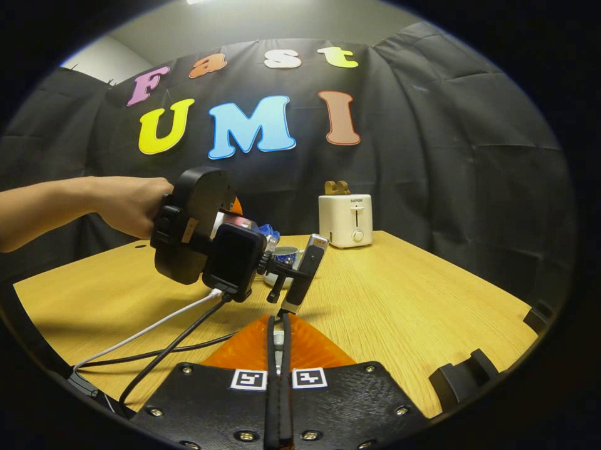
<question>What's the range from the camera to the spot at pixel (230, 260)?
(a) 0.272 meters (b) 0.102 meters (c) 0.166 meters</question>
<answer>c</answer>
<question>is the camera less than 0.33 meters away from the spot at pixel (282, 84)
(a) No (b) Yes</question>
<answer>a</answer>
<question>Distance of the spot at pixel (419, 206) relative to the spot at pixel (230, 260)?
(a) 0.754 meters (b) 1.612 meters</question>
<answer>a</answer>
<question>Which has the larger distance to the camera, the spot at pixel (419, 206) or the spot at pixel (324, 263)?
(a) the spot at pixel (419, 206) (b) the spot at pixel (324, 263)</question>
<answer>a</answer>
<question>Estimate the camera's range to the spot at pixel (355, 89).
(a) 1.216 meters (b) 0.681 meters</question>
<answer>b</answer>
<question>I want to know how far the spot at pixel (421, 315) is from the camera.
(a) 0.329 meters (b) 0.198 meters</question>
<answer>b</answer>
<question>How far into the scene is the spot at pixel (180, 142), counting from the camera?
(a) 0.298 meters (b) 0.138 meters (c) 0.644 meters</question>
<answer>c</answer>
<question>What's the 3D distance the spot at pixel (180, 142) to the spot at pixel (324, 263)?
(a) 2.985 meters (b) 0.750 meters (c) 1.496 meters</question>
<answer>b</answer>
